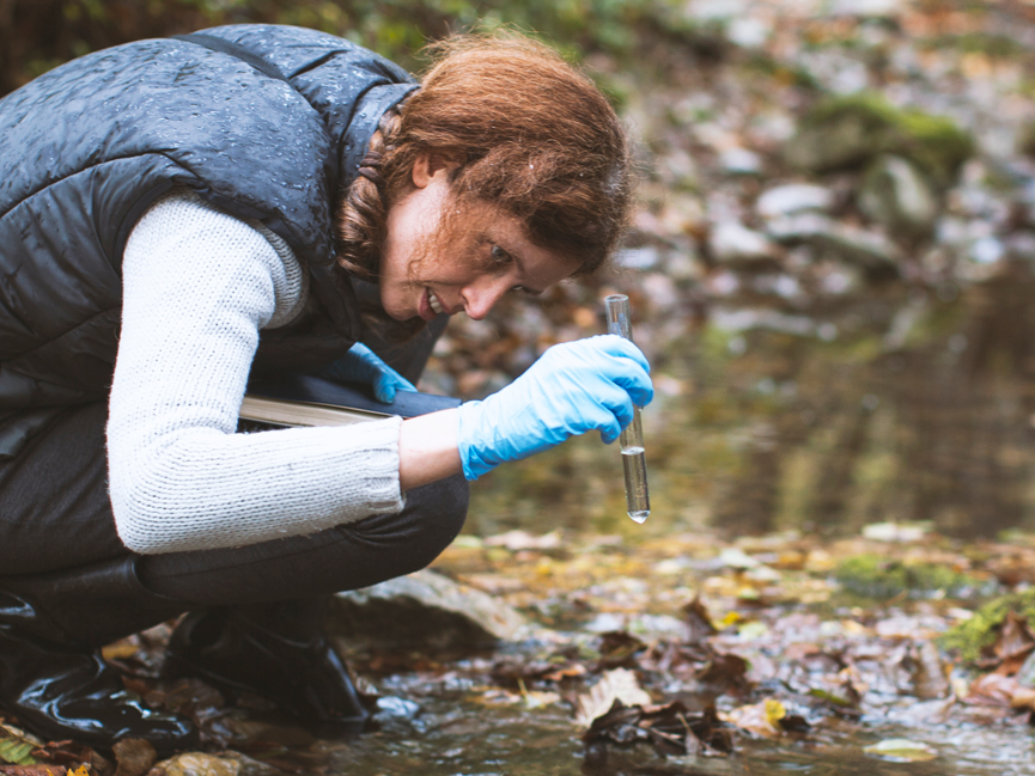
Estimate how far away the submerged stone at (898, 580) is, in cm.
324.4
